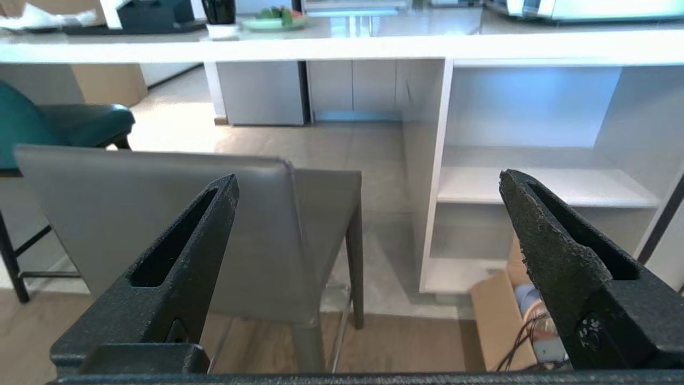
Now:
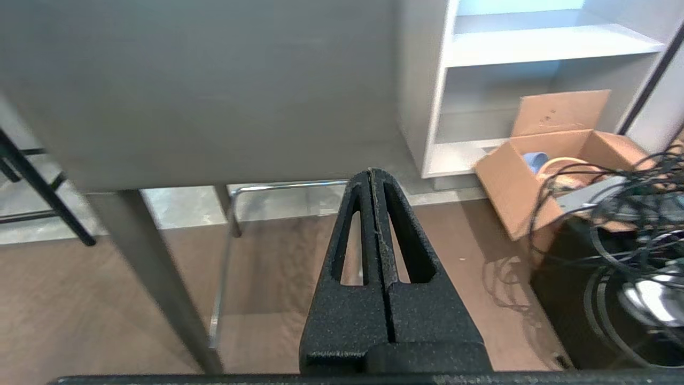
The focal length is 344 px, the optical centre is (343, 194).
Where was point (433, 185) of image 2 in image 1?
[434, 297]
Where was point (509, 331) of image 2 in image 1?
out of view
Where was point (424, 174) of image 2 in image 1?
[421, 289]
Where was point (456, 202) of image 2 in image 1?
[455, 320]
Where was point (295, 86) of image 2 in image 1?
[232, 262]
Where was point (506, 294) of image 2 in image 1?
out of view
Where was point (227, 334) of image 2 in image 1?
out of view
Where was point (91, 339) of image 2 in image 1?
out of view
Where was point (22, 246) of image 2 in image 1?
[80, 296]
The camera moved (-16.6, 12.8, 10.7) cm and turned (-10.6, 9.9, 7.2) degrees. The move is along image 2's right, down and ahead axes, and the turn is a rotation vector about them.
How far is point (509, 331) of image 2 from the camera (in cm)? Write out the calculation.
Same point in image 1: out of view, so can't triangulate
Estimated depth ≈ 78.2 cm
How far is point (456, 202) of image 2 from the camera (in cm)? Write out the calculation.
Same point in image 1: (455, 320)
Lens distortion: small
Without the rotation = (455, 320) rotated by (10.6, -9.9, -7.2) degrees = (398, 238)
Parallax in x = 398 − 456 = -58 px
Pixels from centre = 398 − 343 = 55 px
Depth = (focal length × move right − pixels from centre × move ahead) ÷ parallax = (344 × (-16.6) − 55 × 10.7) ÷ (-58) = (-5710.4 − 588.5) ÷ (-58) = -6298.9 ÷ (-58) = 108.6 cm
